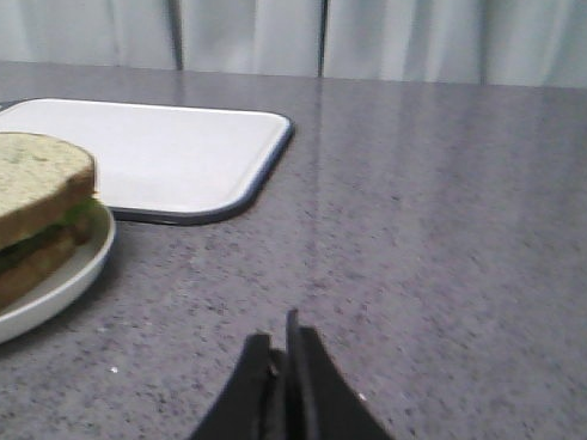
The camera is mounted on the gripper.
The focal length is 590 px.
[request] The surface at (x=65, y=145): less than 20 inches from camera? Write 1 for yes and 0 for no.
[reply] 1
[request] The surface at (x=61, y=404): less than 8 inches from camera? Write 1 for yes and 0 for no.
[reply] 0
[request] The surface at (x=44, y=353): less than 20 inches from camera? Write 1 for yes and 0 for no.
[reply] 1
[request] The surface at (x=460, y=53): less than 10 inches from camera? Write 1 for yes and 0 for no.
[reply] 0
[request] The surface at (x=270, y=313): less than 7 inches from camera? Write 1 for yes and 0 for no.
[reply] 0
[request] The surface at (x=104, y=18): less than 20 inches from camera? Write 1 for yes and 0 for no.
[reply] 0
